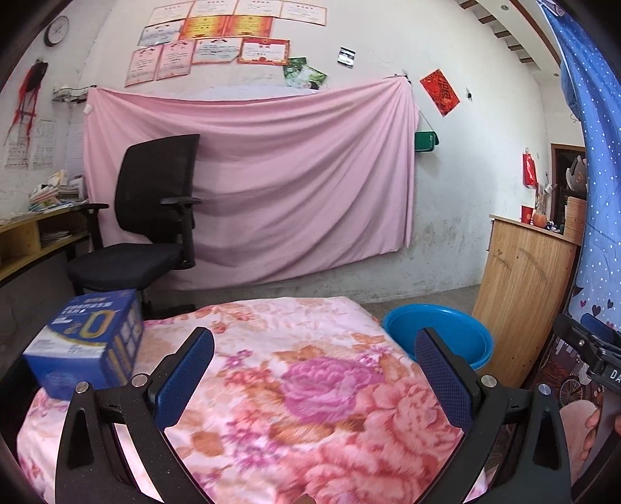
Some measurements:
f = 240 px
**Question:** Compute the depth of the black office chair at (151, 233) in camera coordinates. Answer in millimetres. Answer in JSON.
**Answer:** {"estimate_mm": 908}

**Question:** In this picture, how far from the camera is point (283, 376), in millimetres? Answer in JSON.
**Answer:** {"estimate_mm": 263}

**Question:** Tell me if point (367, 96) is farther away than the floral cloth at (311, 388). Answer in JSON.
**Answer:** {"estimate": true}

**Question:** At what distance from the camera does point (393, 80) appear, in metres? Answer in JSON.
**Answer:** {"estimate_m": 1.095}

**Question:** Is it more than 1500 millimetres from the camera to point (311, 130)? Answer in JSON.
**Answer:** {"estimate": false}

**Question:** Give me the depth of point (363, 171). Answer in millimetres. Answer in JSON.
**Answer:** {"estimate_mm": 1184}

